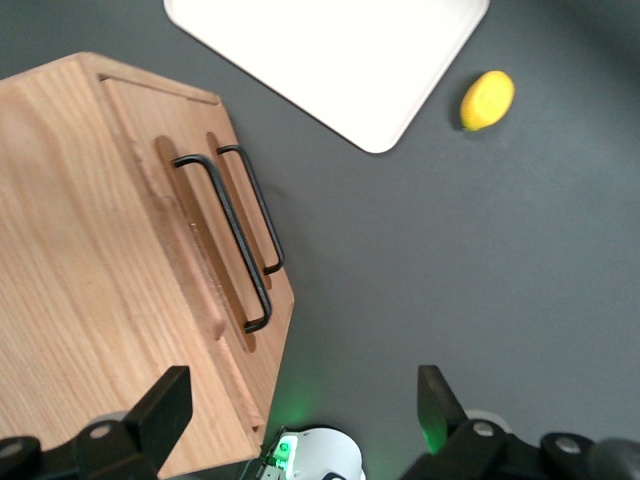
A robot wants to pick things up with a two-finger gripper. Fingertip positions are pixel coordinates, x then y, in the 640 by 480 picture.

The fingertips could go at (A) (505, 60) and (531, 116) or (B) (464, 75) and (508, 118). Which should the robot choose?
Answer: B

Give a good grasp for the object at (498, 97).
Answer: [[466, 75], [498, 126]]

